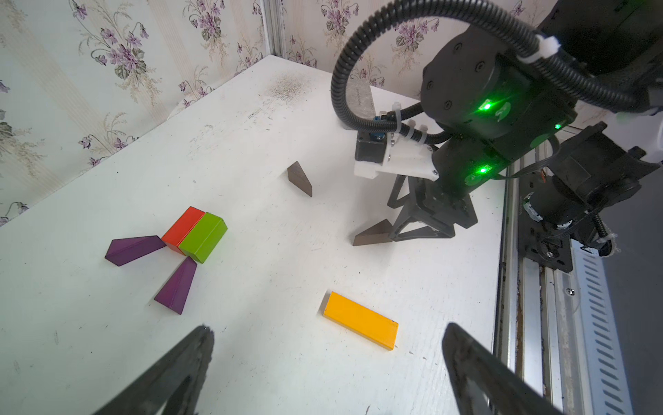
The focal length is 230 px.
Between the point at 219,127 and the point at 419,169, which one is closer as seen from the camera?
the point at 419,169

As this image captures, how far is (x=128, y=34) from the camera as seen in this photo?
1.471 ft

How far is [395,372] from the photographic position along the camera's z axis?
0.273 metres

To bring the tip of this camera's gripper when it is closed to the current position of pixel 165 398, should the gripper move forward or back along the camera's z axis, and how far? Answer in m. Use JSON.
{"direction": "back", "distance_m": 0.025}

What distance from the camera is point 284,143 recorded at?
495 mm

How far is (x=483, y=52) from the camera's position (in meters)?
0.158

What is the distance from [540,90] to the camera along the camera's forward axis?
0.158 metres

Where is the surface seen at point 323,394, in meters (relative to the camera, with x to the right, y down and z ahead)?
(-0.005, 0.198, 0.258)

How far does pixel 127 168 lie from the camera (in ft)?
1.430

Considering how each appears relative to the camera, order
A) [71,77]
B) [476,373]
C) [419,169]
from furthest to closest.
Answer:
[71,77]
[419,169]
[476,373]

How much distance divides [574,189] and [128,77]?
0.797 meters

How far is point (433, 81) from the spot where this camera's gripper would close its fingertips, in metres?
0.195

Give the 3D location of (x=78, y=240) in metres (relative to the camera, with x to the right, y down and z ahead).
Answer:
(-0.374, 0.051, 0.349)

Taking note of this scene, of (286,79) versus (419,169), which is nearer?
(419,169)

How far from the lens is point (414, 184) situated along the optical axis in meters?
0.270

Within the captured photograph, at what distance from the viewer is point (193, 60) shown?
1.883ft

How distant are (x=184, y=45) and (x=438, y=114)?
622 mm

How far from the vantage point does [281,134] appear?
511 mm

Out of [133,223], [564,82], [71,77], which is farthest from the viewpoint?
[71,77]

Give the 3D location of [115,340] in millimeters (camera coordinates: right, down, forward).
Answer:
(-254, 152, 278)

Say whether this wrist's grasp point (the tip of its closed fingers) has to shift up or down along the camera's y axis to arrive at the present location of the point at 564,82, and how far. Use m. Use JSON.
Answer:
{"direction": "up", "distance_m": 0.123}

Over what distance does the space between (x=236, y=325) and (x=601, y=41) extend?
400 mm

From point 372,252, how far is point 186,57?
0.603 m

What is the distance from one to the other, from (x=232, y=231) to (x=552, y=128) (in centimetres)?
38.6

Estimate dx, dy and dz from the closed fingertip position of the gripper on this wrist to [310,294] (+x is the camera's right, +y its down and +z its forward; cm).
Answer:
(-2.3, 6.5, 22.4)

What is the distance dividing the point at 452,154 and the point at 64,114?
0.616 m

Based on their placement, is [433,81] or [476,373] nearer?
[476,373]
